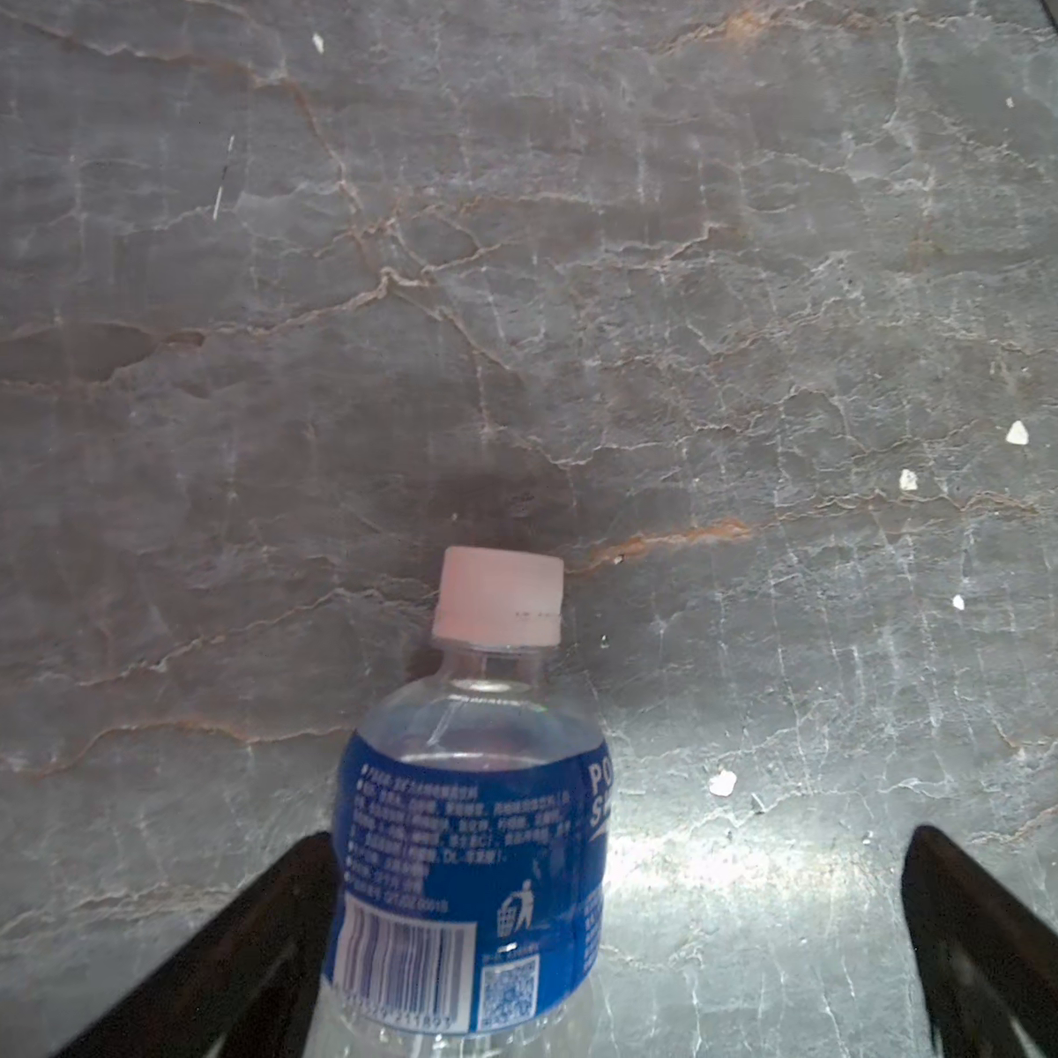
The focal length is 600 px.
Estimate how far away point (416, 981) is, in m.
0.112
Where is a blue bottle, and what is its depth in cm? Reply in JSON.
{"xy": [465, 825], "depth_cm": 11.5}
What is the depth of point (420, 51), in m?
0.190
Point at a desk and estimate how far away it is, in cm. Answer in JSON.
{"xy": [695, 367], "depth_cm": 19.9}
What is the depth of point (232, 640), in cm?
16.8
